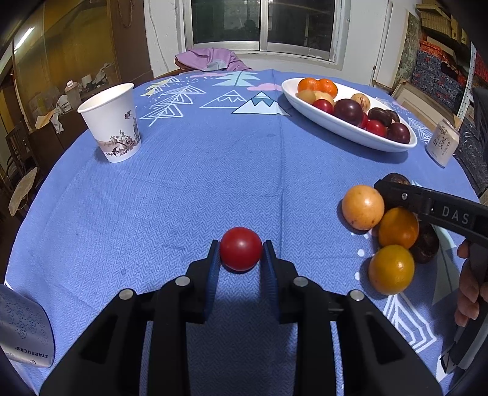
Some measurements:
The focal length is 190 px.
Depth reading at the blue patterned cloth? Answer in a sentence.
The blue patterned cloth sits about 7.0 in away.

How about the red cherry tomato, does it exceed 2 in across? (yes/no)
no

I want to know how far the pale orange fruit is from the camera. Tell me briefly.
About 4.9 in.

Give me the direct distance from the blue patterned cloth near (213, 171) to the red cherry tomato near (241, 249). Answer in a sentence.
I'd say 3.7 in.

